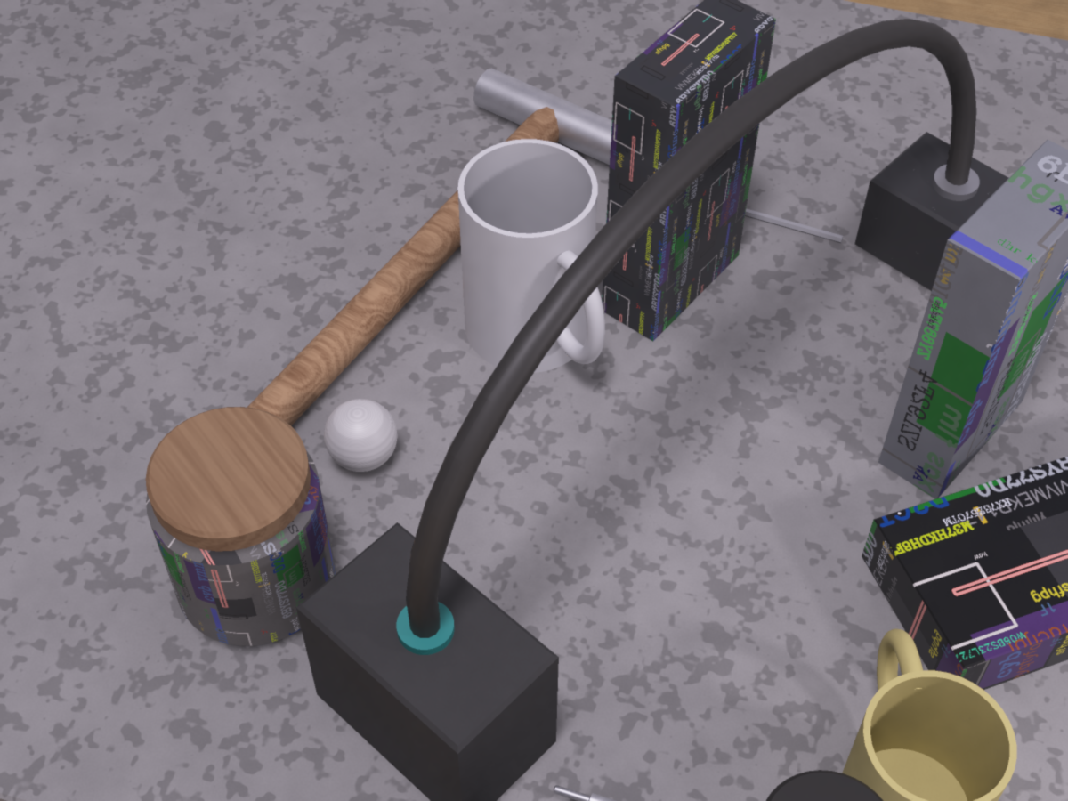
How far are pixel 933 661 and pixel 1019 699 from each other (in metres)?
0.05

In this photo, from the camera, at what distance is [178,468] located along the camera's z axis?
2.351 ft

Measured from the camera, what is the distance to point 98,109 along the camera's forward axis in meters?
1.02

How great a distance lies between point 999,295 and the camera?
70.4 centimetres

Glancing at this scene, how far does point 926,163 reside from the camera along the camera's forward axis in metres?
0.91

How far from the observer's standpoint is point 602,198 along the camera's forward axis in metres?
0.97

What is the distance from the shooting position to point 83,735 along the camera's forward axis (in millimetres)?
745

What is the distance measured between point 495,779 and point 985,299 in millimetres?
319

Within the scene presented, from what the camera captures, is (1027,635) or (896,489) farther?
(896,489)

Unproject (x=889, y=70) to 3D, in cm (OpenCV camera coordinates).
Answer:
(24.5, -22.7, 104.9)

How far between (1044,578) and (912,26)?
28.1cm

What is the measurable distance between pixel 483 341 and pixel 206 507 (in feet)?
0.75

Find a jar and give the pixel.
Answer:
(238, 523)

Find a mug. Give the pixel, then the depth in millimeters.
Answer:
(930, 733), 719 millimeters

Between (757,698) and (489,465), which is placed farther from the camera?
(489,465)

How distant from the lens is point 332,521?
2.695 ft

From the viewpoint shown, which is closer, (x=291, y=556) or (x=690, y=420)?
(x=291, y=556)

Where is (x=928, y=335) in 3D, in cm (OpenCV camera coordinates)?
(19.5, -3.2, 75.4)

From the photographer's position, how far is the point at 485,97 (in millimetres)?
1005
